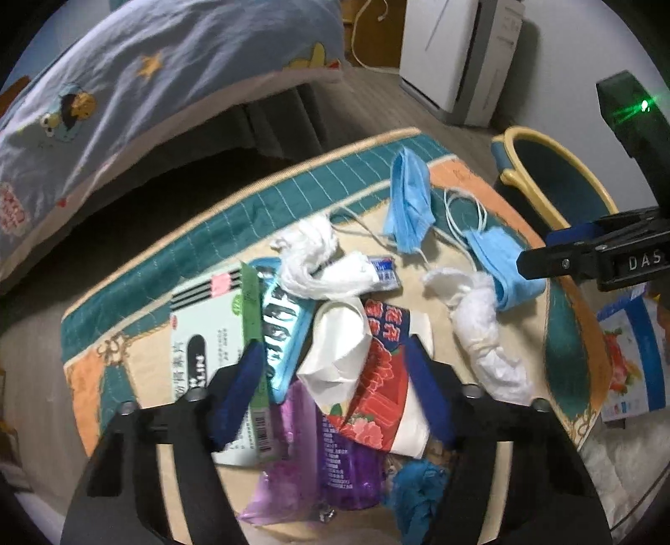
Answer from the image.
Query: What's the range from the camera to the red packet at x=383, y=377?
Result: 0.131 meters.
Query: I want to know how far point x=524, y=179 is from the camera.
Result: 0.210 meters.
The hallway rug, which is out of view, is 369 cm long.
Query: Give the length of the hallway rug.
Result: The hallway rug is 369 cm long.
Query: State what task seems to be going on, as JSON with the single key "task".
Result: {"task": "picking up or clearing assorted rubbish from a cloth-covered surface with a gripper"}
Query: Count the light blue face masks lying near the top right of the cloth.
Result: There are two light blue face masks.
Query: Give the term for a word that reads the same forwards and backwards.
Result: A palindrome
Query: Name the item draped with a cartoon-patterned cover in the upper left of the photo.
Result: It is a bed with a cartoon-patterned cover.
